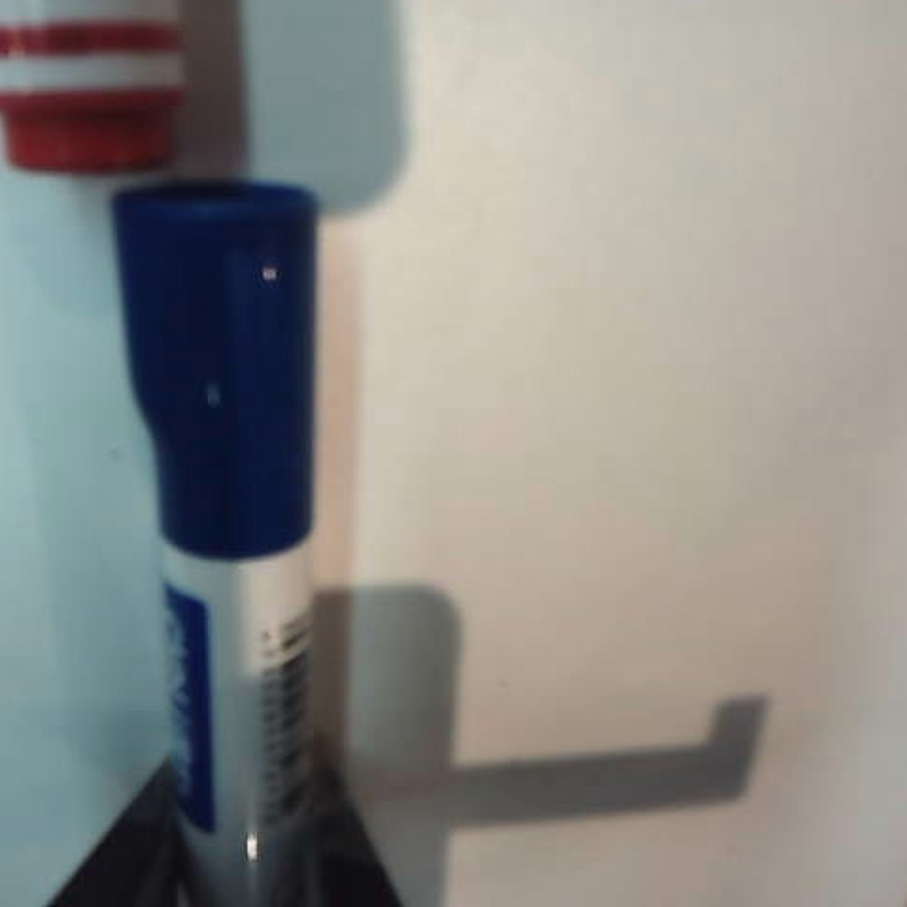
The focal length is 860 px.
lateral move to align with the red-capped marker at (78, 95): left by 0.8 cm
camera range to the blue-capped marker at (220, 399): 6.9 cm
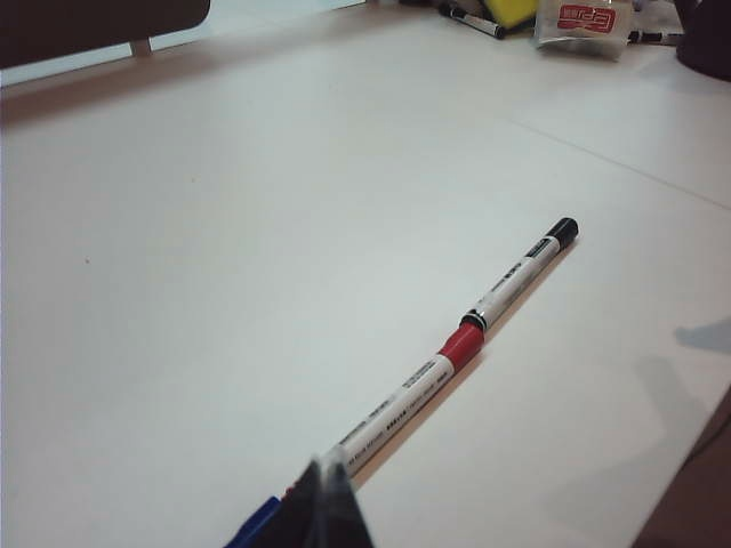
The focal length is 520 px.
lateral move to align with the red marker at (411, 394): right by 2.7 cm
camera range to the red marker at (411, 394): 26.9 cm
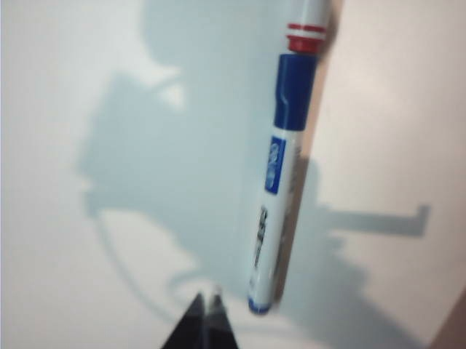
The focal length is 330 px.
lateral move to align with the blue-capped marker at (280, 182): right by 2.8 cm
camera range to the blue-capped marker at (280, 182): 15.6 cm
